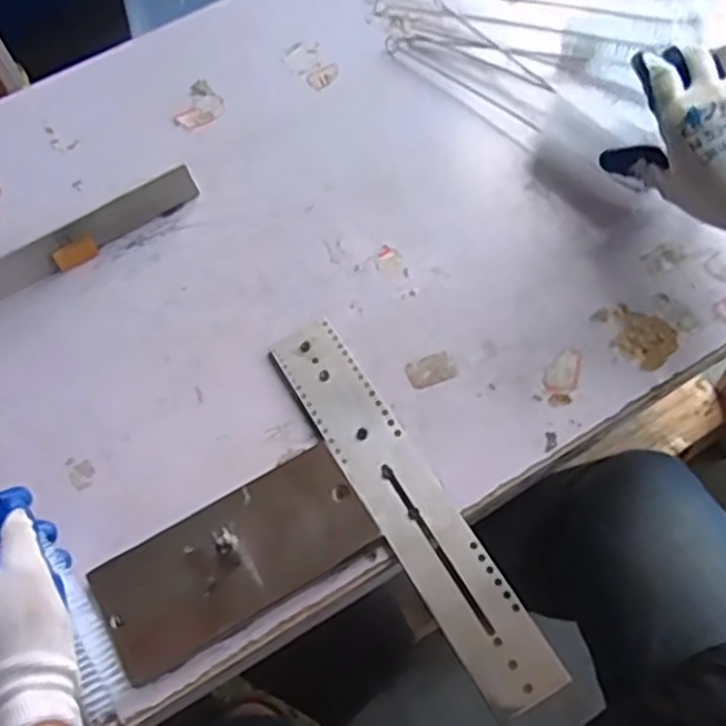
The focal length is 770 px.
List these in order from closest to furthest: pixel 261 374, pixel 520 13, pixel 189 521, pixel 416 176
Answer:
pixel 189 521
pixel 261 374
pixel 416 176
pixel 520 13

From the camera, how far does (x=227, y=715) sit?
868 mm

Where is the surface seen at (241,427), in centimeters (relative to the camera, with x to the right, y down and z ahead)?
(-8.8, 4.7, 55.7)

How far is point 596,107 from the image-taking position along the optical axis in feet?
2.133

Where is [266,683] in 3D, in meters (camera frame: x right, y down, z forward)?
(-0.132, 0.435, 1.048)

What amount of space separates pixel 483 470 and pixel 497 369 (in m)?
0.081

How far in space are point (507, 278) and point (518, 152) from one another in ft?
0.447

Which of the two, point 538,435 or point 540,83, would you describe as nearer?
point 538,435

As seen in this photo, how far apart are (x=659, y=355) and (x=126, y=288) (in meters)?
0.418

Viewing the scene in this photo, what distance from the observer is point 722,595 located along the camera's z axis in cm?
52.7

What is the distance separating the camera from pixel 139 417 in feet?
1.879

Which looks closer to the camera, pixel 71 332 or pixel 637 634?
pixel 637 634

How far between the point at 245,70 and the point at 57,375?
1.183ft

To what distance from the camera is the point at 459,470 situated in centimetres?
52.5

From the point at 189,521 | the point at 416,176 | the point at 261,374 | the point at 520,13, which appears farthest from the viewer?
the point at 520,13

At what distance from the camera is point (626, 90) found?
2.160 feet

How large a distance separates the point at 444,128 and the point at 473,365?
0.245 meters

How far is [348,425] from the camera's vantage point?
543 mm

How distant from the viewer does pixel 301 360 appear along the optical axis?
574 mm

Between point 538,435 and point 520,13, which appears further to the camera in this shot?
point 520,13

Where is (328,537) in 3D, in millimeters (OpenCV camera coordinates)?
(-23, 115, 507)

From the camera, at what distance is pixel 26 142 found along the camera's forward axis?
0.730 metres

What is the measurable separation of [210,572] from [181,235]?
0.298 meters
